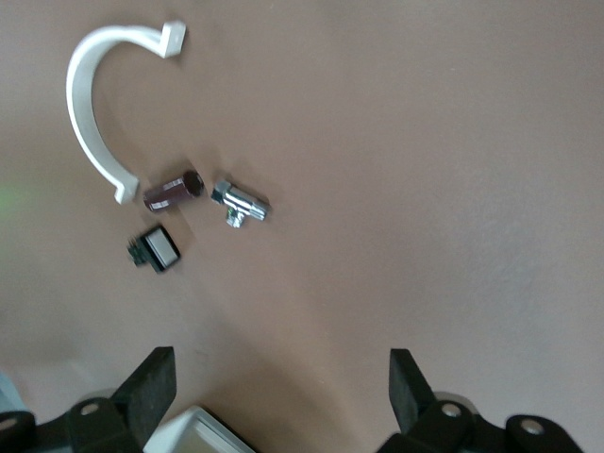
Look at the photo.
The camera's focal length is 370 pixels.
1. Compute the norm of the vector from the spot at (266,436) to the spot at (195,191).
A. 0.142 metres B. 0.409 metres C. 0.695 metres D. 0.241 metres
B
2. What depth does the camera see the spot at (317,330) at?
A. 0.192 metres B. 0.127 metres C. 0.290 metres D. 0.438 metres
D
3. What's the z-distance of the spot at (530,262) from the camera?
A. 0.332 metres B. 0.186 metres
A
